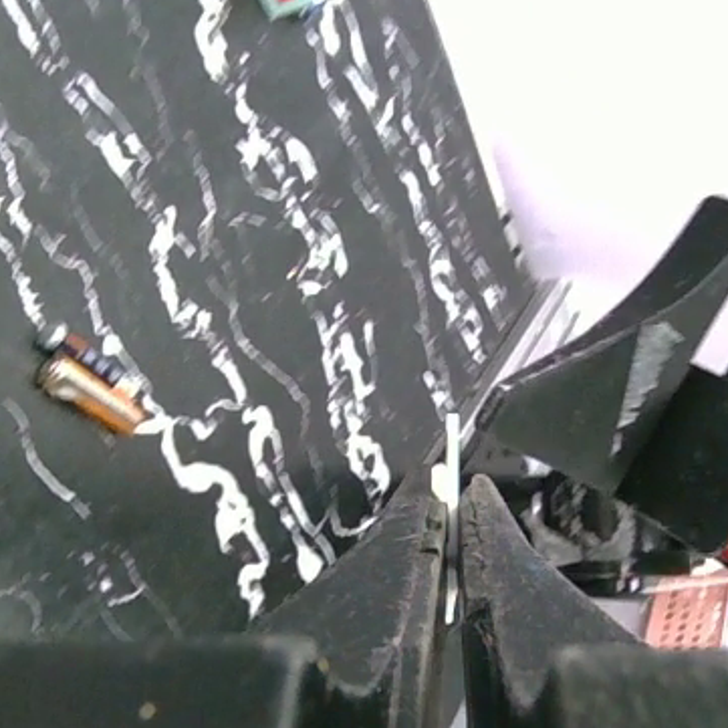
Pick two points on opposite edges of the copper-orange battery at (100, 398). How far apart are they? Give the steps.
Physical span ~ 4.4 cm
Edge pixels: (41, 365), (141, 422)
Apparent span = sqrt((141 - 41)**2 + (422 - 365)**2) = 115 px
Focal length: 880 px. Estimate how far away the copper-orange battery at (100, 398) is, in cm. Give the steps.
Depth = focal length * physical span / apparent span = 880 * 4.4 / 115 = 33.7 cm
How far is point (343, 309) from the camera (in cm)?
49.0
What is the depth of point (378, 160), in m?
0.54
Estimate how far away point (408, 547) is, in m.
0.10
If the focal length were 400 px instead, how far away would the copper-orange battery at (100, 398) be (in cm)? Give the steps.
Depth = focal length * physical span / apparent span = 400 * 4.4 / 115 = 15.3 cm
